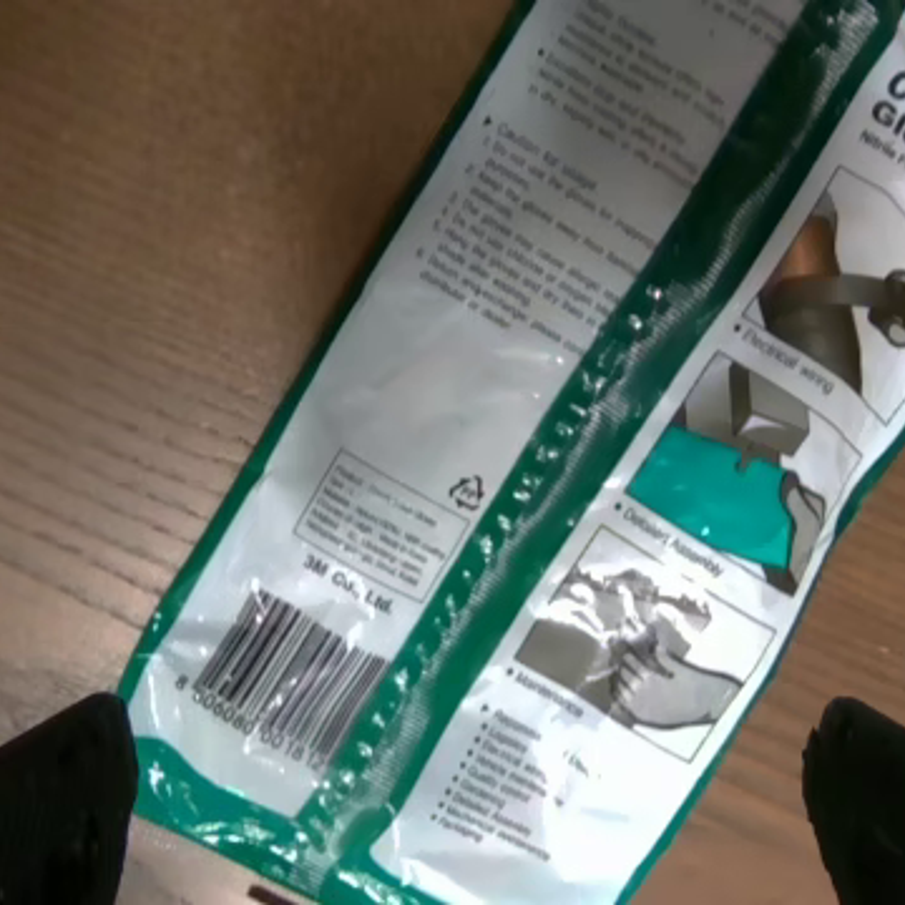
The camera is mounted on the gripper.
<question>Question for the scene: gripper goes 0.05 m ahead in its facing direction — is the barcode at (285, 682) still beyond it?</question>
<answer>yes</answer>
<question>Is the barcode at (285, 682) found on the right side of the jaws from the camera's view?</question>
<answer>no</answer>
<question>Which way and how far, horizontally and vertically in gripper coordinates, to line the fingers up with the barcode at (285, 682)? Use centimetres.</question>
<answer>left: 4.2 cm / down: 6.0 cm</answer>
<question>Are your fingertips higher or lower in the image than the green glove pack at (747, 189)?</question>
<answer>lower</answer>
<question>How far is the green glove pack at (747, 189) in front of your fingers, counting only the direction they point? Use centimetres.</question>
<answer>approximately 11.5 cm</answer>
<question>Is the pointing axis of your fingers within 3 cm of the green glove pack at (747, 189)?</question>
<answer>no</answer>
